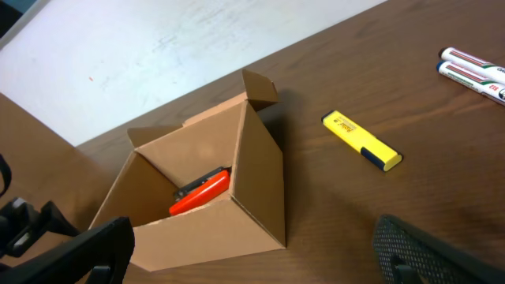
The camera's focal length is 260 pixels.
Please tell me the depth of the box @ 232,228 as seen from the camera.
0.231 metres.

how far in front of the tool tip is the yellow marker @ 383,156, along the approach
0.150 metres.

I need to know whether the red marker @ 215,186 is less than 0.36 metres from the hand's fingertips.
Yes.

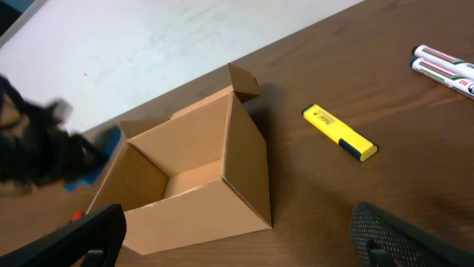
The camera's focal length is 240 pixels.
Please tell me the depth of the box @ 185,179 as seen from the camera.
0.394 metres.

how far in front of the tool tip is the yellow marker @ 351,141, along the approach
0.162 metres.

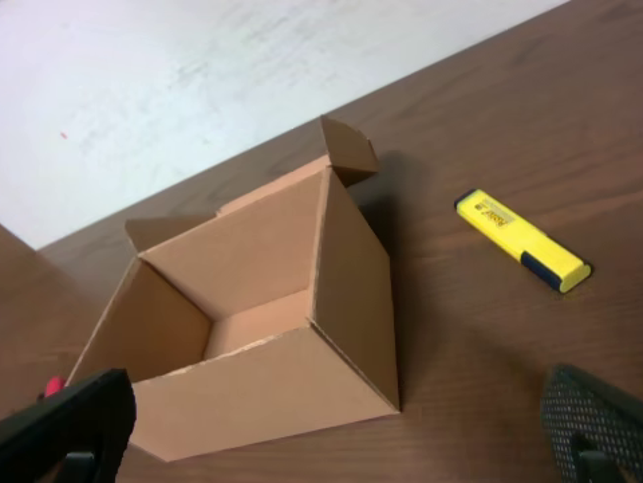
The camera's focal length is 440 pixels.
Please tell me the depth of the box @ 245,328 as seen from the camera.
0.391 metres.

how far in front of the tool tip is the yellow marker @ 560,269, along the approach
0.149 metres.

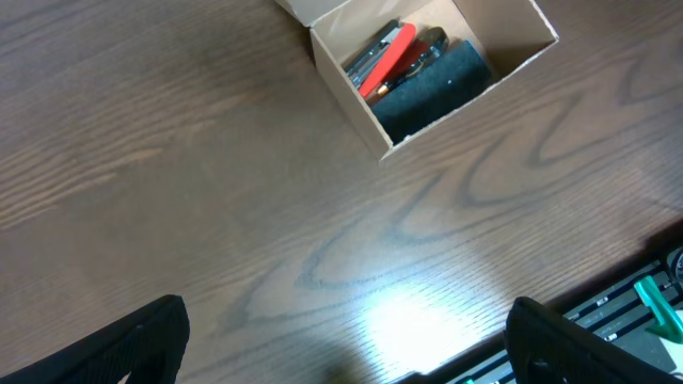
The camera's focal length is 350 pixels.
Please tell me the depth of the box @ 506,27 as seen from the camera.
0.364 metres.

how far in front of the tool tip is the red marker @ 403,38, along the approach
0.361 metres.

